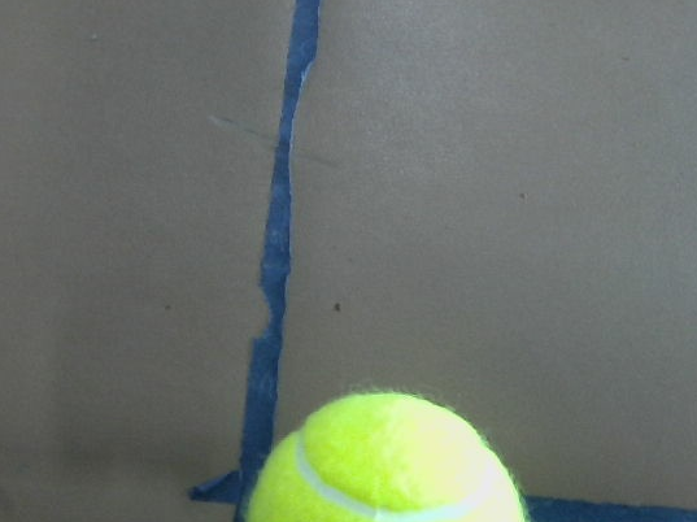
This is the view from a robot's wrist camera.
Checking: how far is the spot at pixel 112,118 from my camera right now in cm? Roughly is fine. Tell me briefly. That's 21 centimetres.
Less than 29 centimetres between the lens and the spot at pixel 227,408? yes
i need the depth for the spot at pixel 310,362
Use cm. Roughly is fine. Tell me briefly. 20 centimetres, roughly.
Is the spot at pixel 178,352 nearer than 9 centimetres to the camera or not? no
